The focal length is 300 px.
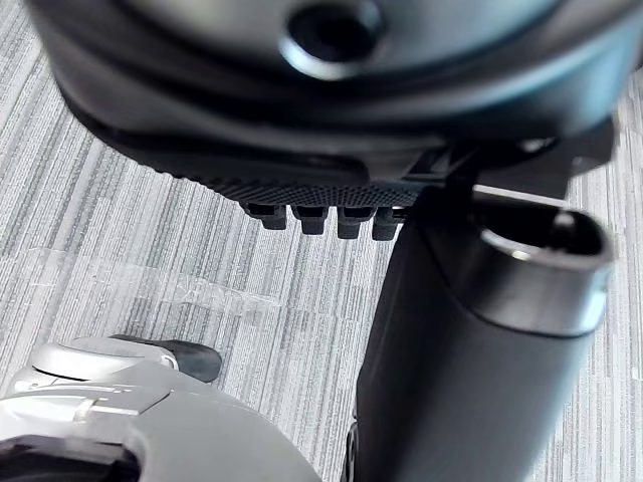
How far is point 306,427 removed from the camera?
63.3 cm

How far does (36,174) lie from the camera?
1.764 ft

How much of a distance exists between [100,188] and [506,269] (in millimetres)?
717

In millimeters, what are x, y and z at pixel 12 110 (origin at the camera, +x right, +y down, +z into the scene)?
(-597, -267, 536)

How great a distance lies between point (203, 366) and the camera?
525 mm

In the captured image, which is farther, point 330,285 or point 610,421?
point 610,421

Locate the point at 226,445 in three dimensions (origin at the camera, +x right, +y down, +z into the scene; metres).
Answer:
(-0.036, 0.064, 0.100)

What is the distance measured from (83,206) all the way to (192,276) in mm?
230

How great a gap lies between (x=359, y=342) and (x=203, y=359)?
335mm

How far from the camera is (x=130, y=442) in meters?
0.114

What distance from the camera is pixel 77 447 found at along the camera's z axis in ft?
0.368

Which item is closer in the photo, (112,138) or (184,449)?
(112,138)

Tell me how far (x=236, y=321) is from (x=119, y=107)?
613mm

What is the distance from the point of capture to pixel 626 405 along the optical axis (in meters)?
1.003

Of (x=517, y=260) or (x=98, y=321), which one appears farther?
(x=98, y=321)

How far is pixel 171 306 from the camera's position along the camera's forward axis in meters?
0.579

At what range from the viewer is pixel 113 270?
55.7 cm

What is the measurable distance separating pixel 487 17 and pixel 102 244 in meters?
0.689

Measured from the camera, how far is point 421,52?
0.039 meters

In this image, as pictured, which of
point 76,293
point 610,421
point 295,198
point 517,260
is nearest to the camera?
point 517,260

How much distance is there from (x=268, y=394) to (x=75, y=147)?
0.608 m

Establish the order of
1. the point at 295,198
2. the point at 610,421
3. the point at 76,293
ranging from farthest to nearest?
1. the point at 610,421
2. the point at 76,293
3. the point at 295,198

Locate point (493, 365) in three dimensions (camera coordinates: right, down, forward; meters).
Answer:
(0.023, 0.016, 0.044)
